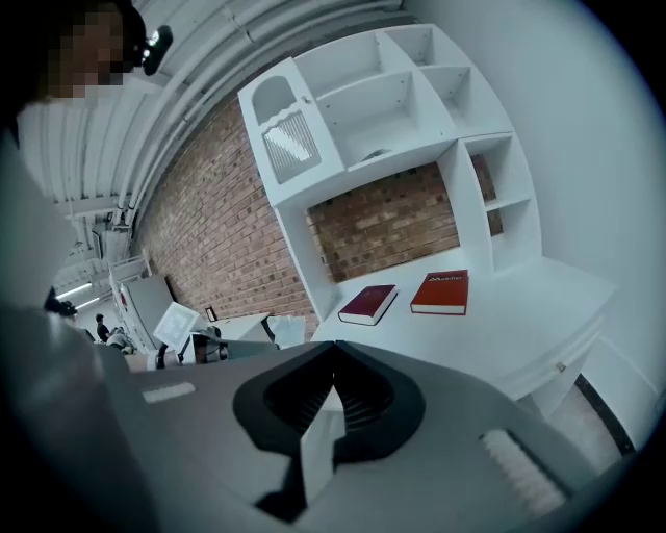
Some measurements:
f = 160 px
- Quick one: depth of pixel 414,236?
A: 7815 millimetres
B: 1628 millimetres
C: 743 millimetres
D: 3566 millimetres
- C
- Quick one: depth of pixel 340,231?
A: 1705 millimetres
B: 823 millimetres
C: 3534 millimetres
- B
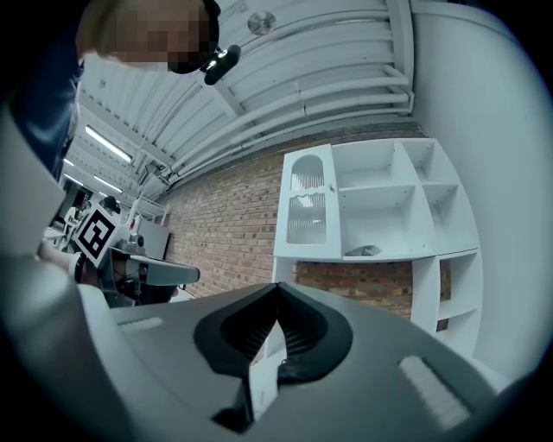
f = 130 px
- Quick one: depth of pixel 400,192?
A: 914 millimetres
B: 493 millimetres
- B
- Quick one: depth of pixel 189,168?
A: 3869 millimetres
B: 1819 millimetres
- B
